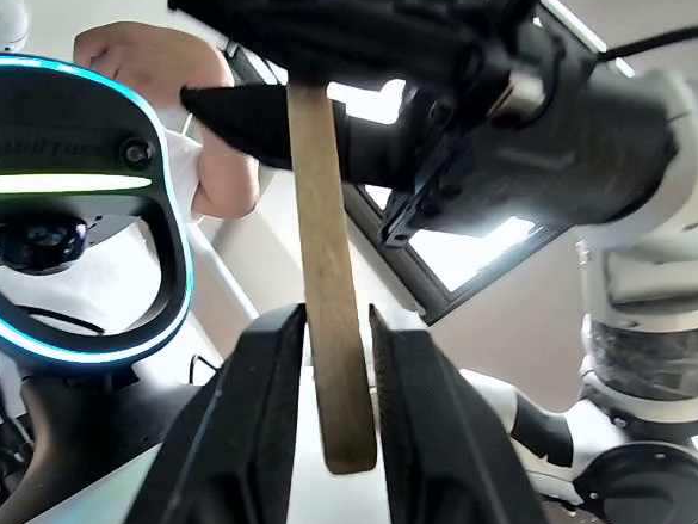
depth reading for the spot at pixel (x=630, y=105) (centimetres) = 13
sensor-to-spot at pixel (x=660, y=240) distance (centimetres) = 16
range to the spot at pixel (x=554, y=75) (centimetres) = 12
